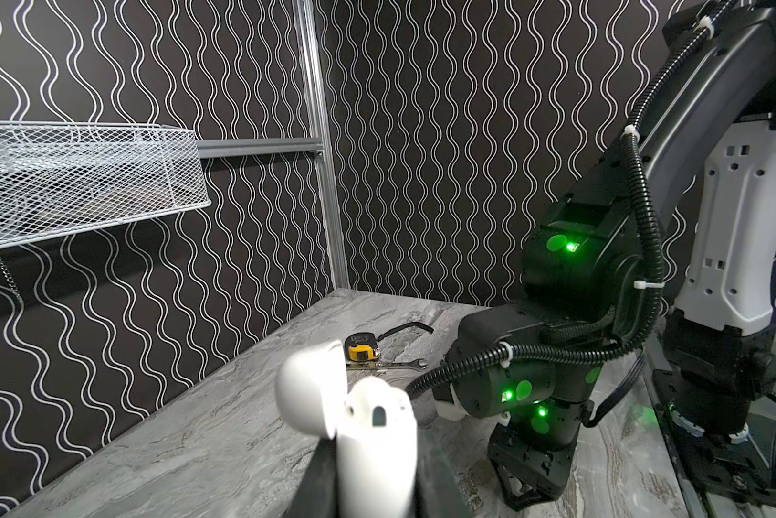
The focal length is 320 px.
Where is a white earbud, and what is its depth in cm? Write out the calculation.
Pixel: (310, 385)
Edge pixels: (275, 389), (346, 389)
Apparent size = 346 − 275 = 71 px
Physical size ≈ 1.9 cm
Depth = focal length × physical size / apparent size = 320 × 1.9 / 71 = 8.6 cm
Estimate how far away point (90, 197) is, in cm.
37.9
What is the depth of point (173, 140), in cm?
45.9
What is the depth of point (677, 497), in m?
0.34
